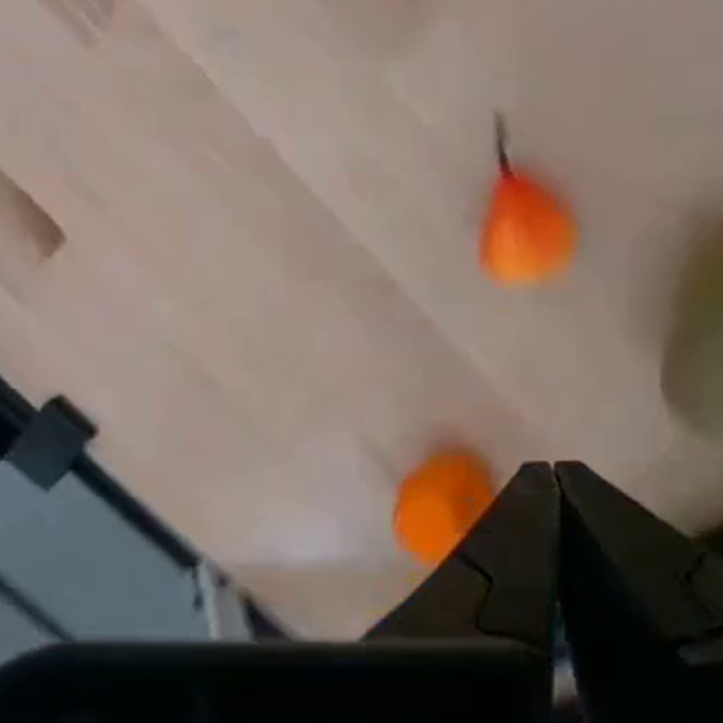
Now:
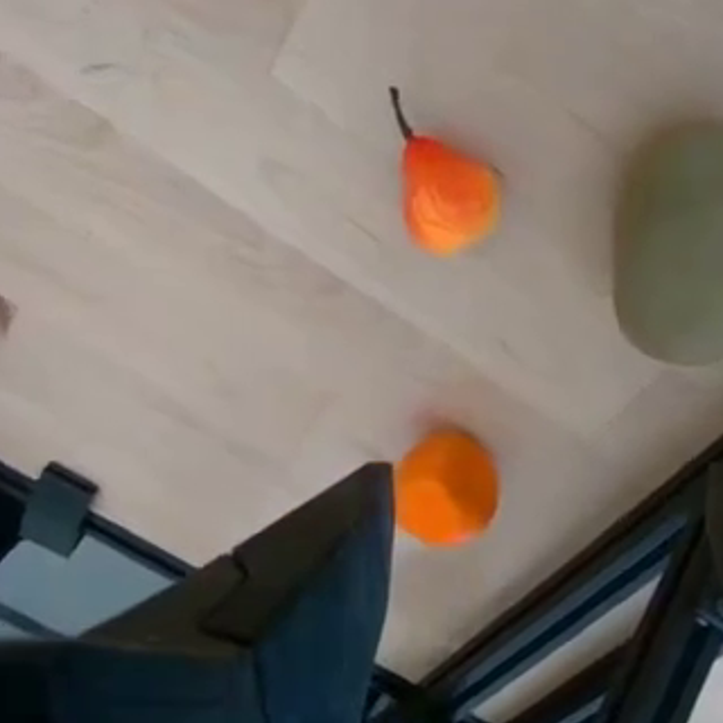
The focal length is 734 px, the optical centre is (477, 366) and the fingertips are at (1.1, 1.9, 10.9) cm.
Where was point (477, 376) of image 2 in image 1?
[505, 408]
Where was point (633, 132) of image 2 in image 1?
[719, 212]
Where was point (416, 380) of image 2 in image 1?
[443, 399]
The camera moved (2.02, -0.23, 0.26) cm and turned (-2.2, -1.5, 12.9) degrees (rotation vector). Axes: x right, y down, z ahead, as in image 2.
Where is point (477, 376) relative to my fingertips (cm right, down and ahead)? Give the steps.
Match in image 1: (505, 408)
Lens distortion: small
With the camera's turn undone = (505, 408) rotated by (2.2, 1.5, -12.9) degrees = (530, 371)
Disparity in x = 530 - 477 = 53 px
Pixels from centre = 530 - 477 = 53 px
Depth = (focal length * move right - pixels from centre * move ahead) / disparity = (734 * 2.02 - 53 * 0.26) / 53 = (1482.68 - 13.78) / 53 = 1468.9 / 53 = 27.7 cm
Right of the camera = (x - centre x) * depth / focal length = (477 - 477) * 27.7 / 734 = 0.0 cm
Down from the camera = (y - centre y) * depth / focal length = (376 - 366) * 27.7 / 734 = 0.4 cm
From the fingertips = (right, down, depth) - fingertips = (0.0, 0.4, 27.7) - (1.1, 1.9, 10.9) = (-1.1, -1.5, 16.8) cm
Between the fingers? no
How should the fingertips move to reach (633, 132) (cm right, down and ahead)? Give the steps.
Match in image 1: (719, 212)
Lens distortion: small
With the camera's turn undone = (719, 212) rotated by (2.2, 1.5, -12.9) degrees = (698, 128)
Disparity in x = 698 - 633 = 65 px
Pixels from centre = 698 - 477 = 221 px
Depth = (focal length * move right - pixels from centre * move ahead) / disparity = (734 * 2.02 - 221 * 0.26) / 65 = (1482.68 - 57.46) / 65 = 1425.22 / 65 = 21.9 cm
Right of the camera = (x - centre x) * depth / focal length = (633 - 477) * 21.9 / 734 = 4.7 cm
Down from the camera = (y - centre y) * depth / focal length = (132 - 366) * 21.9 / 734 = -7.0 cm
From the fingertips = (right, down, depth) - fingertips = (4.7, -7.0, 21.9) - (1.1, 1.9, 10.9) = (3.6, -8.9, 11.0) cm
Between the fingers? no
